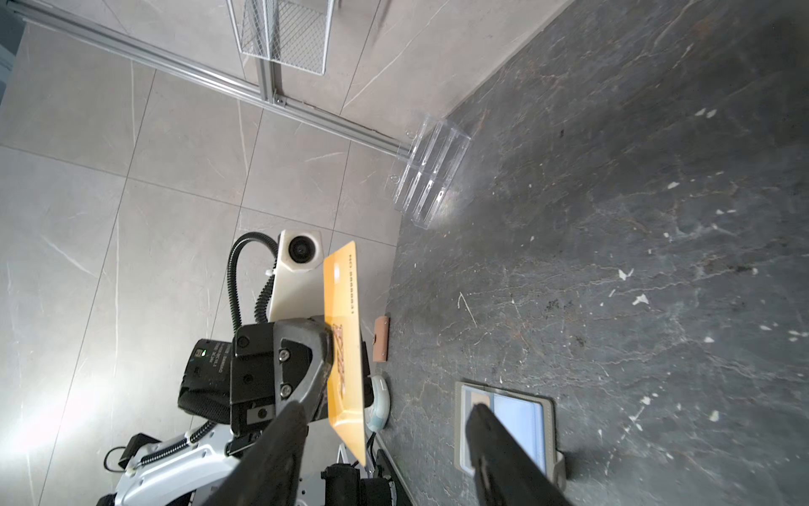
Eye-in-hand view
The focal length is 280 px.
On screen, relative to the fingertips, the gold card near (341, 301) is higher.
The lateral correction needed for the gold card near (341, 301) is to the left.
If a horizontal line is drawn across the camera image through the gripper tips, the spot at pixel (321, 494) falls below it.
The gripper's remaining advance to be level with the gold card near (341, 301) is 5 centimetres.
